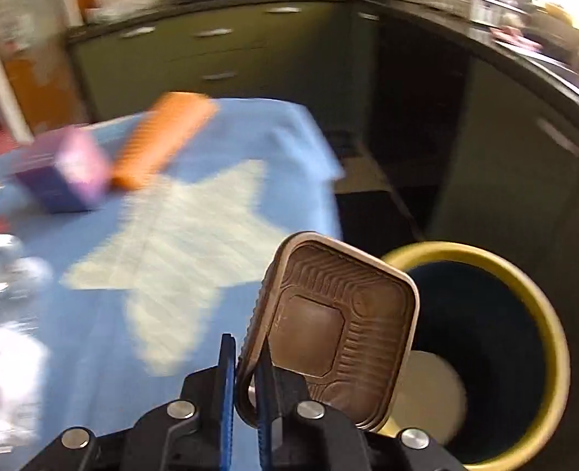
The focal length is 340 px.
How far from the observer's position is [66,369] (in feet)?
0.605

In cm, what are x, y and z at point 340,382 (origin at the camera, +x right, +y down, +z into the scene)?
(2.2, 5.9, 12.7)

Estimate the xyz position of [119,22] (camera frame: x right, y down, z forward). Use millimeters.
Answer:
(-692, -959, 1107)

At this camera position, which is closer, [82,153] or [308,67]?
[82,153]

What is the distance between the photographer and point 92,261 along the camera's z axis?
0.838 feet

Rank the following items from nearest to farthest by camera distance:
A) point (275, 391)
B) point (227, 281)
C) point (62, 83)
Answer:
point (275, 391) < point (227, 281) < point (62, 83)

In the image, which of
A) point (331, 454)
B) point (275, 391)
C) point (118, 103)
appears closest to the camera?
point (331, 454)

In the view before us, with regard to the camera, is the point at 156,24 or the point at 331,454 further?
the point at 156,24

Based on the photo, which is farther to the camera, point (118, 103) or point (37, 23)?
point (118, 103)

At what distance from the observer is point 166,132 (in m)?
0.334

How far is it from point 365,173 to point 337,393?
1.463 meters

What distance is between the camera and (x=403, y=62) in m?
0.979

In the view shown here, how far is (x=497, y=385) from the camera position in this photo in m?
0.301

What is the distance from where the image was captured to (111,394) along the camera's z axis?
17.6 cm

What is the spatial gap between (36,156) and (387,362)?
0.334 metres

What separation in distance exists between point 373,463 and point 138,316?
20.2 cm

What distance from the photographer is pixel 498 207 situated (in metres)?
0.692

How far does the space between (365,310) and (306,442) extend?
0.074 metres

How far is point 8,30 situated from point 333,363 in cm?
135.8

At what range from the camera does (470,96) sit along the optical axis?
0.704 m

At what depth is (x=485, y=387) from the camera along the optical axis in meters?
0.318

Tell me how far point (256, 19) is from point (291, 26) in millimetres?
159

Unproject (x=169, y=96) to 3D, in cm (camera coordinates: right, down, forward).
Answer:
(-14.3, -17.5, 37.0)
